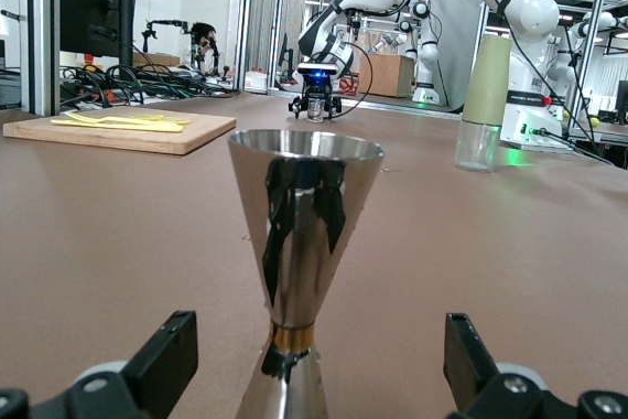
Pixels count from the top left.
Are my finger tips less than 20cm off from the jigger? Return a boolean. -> True
